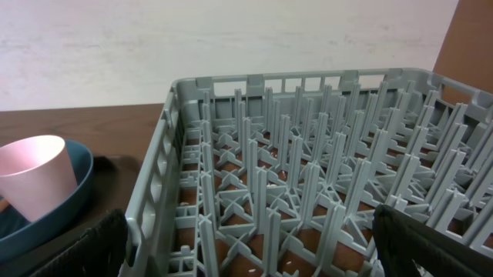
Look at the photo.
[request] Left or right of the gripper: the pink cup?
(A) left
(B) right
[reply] (A)
